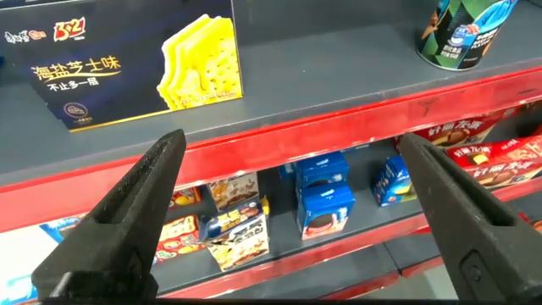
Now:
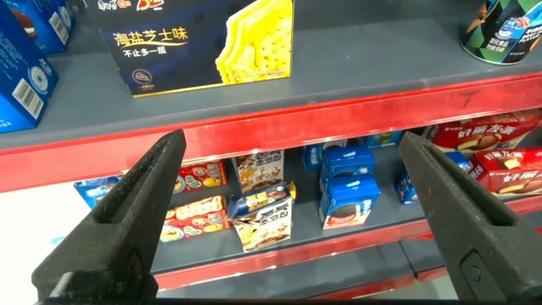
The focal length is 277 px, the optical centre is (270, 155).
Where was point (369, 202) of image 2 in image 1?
[345, 209]
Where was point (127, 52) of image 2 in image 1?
[52, 85]
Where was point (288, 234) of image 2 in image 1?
[266, 248]
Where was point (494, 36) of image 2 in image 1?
[447, 43]
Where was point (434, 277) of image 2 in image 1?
[417, 272]
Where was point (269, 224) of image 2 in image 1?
[245, 242]
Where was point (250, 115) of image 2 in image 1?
[199, 144]
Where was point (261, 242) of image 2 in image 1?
[238, 260]
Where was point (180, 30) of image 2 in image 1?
[110, 59]
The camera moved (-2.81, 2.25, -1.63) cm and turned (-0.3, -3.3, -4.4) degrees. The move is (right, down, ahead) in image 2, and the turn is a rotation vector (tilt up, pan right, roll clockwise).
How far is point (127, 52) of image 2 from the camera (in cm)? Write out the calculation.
Match in image 1: (52, 85)
Lens distortion: small
Without the rotation = (52, 85) rotated by (0.3, 3.3, 4.4) degrees = (82, 71)
Parallax in x = 82 - 127 = -45 px
Pixels from centre = 82 - 270 = -188 px
Depth = (focal length * move right - pixels from centre * move ahead) / parallax = (277 * (-2.81) - (-188) * (-1.63)) / (-45) = (-778.37 - 306.44) / (-45) = -1084.81 / (-45) = 24.1 cm
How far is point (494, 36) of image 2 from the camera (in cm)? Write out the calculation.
Match in image 1: (447, 43)
Lens distortion: small
Without the rotation = (447, 43) rotated by (0.3, 3.3, 4.4) degrees = (479, 52)
Parallax in y = 52 - 36 = 16 px
Pixels from centre = 52 - 155 = -103 px
Depth = (focal length * move down - pixels from centre * move ahead) / parallax = (277 * 2.25 - (-103) * (-1.63)) / 16 = (623.25 - 167.89) / 16 = 455.36 / 16 = 28.5 cm
